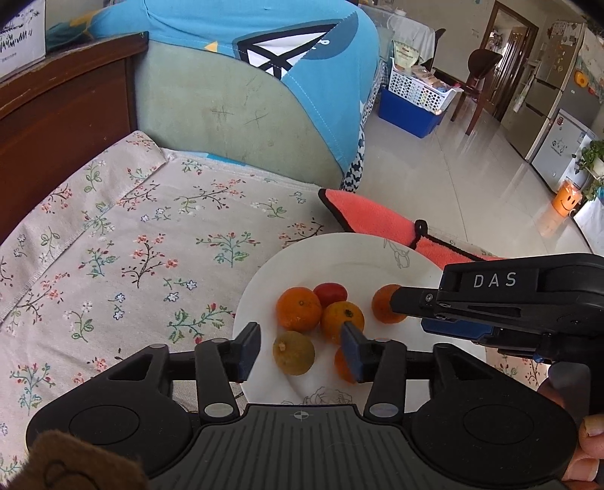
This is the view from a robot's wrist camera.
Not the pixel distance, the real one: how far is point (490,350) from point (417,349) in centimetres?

9.7

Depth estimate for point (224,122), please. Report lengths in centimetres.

31.7

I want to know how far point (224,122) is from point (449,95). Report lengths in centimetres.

145.6

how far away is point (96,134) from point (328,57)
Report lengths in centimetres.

28.9

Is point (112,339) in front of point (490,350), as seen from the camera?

Yes

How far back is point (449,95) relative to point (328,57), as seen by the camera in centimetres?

96.3

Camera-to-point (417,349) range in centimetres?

20.5

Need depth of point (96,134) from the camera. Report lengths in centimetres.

25.6

